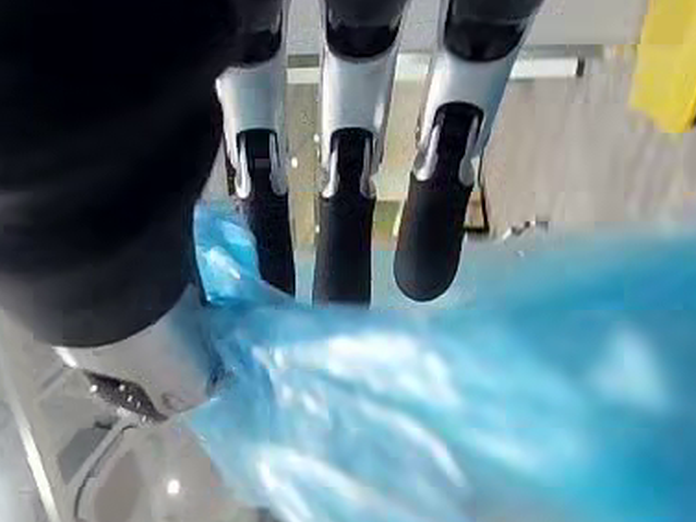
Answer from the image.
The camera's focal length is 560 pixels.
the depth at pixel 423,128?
146 millimeters, roughly.
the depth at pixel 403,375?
92 millimeters, roughly.
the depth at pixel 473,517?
90 millimeters, roughly.
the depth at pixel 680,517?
77 millimeters, roughly.
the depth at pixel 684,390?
81 millimeters, roughly.
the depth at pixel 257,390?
102 millimeters, roughly.
